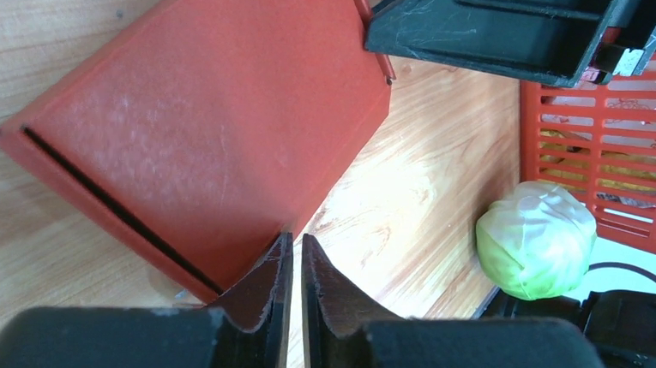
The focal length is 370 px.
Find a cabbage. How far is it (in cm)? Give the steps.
Position in the image: (536, 226)
Edges: (498, 286), (575, 199)
Apparent size = √((575 - 498)² + (286 - 199)²) = 116 px
Physical size ≈ 9.4 cm
Distance from the camera = focal length × physical size / apparent size = 370 × 9.4 / 116 = 30.0 cm
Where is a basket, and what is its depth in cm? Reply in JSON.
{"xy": [588, 123], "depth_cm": 32.4}
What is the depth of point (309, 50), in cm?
13.5
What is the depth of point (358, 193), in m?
0.212
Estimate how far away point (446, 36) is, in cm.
14.7
